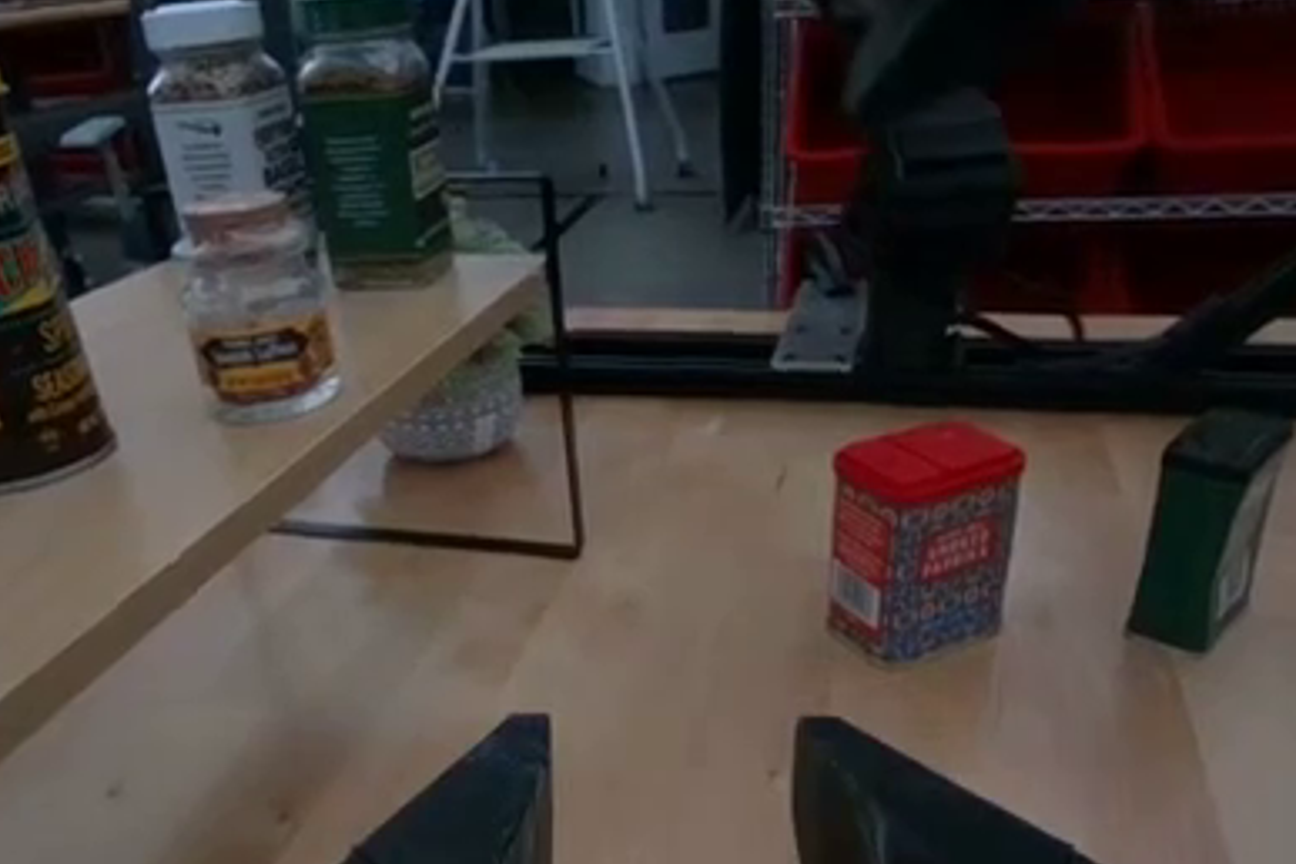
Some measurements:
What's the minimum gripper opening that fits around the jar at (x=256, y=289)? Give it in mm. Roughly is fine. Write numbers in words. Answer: Thirty-nine millimetres.
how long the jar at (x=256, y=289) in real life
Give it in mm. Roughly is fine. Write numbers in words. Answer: Sixty-three millimetres.
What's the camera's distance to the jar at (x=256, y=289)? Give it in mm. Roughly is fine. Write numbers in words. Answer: Three hundred ten millimetres.
